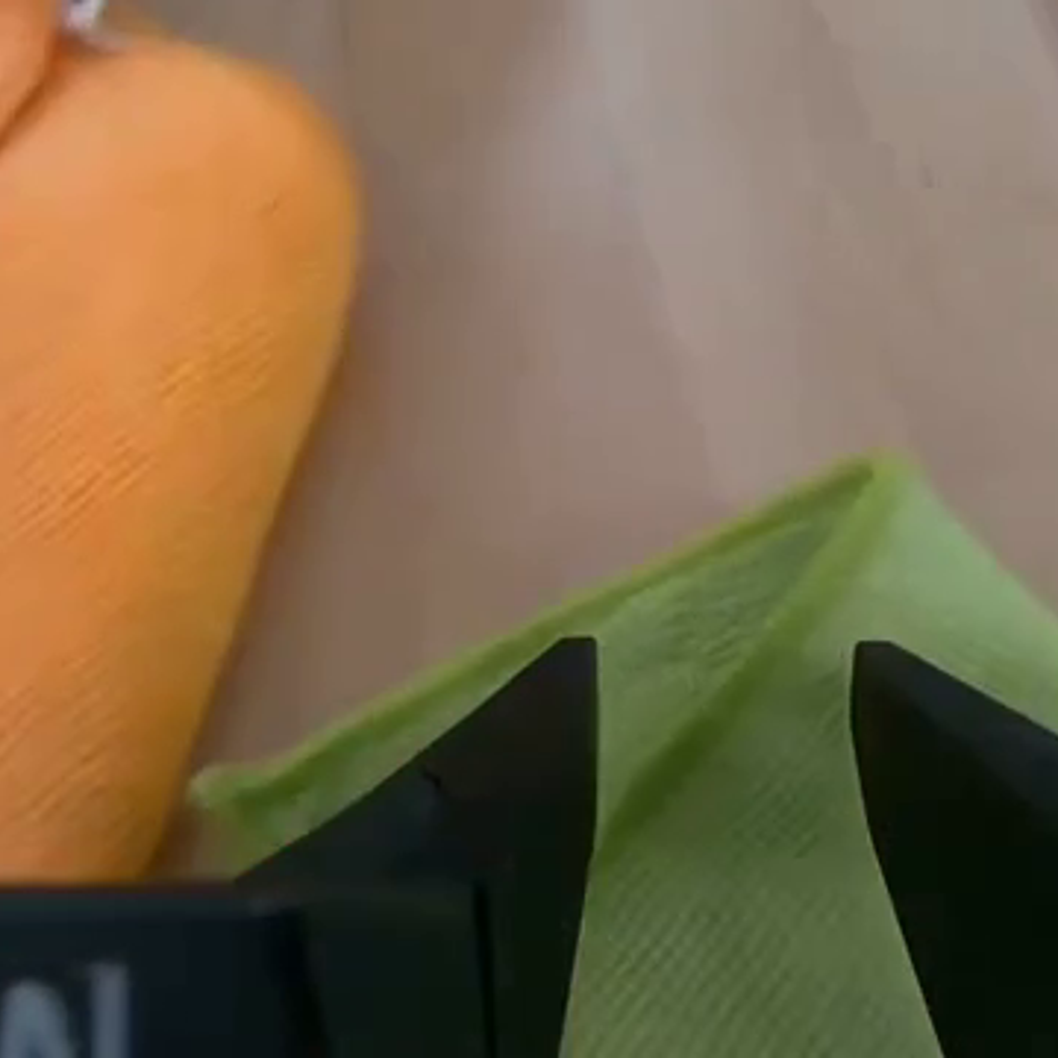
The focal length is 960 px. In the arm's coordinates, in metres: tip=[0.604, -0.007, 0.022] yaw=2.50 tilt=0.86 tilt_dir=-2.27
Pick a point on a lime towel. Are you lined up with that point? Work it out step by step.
Lime towel: pixel (745, 768)
Spot straight below the gripper: (723, 734)
Gap right in the image ~ 0.002 m
Gap up in the image ~ -0.003 m
Image right, in the arm's axes = (cos(yaw), sin(yaw)) = (cos(2.50), sin(2.50)) = (-0.801, 0.598)
Image up, in the arm's axes = (-sin(yaw), cos(yaw)) = (-0.598, -0.801)
Move = gap right * image right + gap up * image up = 0.002 * (-0.801, 0.598) + (-0.003) * (-0.598, -0.801) = (0.000, 0.004) m
Target = tip + move = (0.604, -0.007) + (0.000, 0.004) = (0.604, -0.003) m
Length of the move = sqrt(0.000**2 + 0.004**2) = 0.004 m
Lined up (within 0.02 m)? 0.004 < 0.02, so yes
